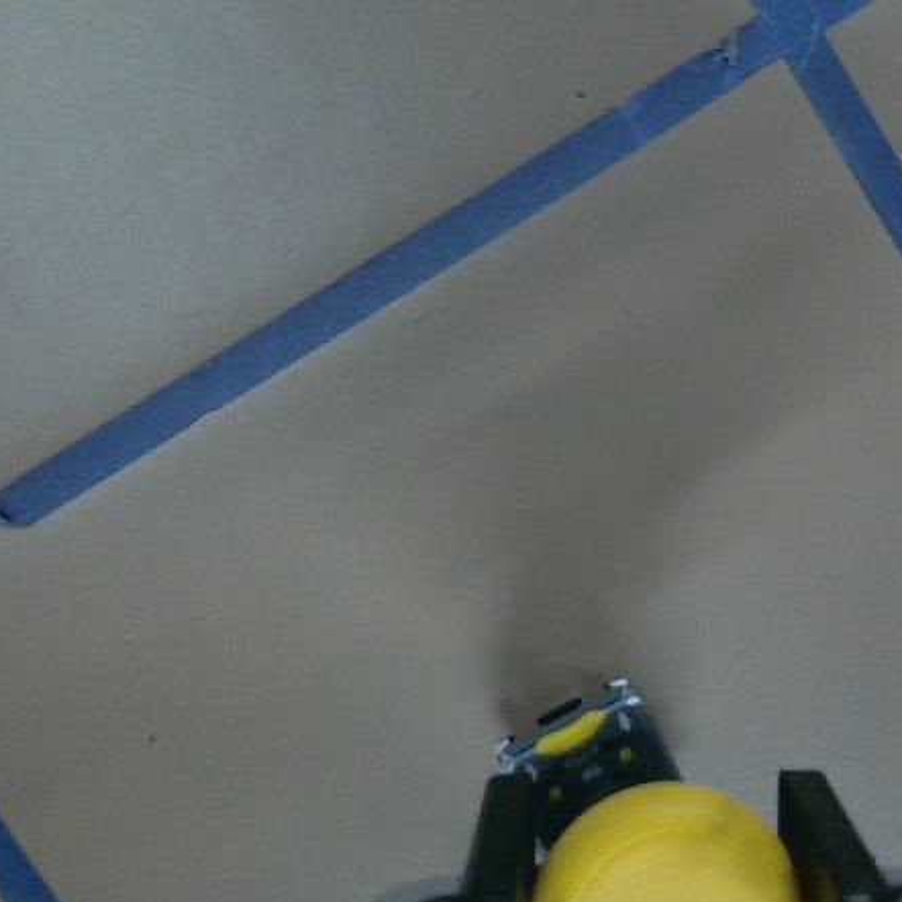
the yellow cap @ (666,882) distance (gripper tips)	0.02 m.
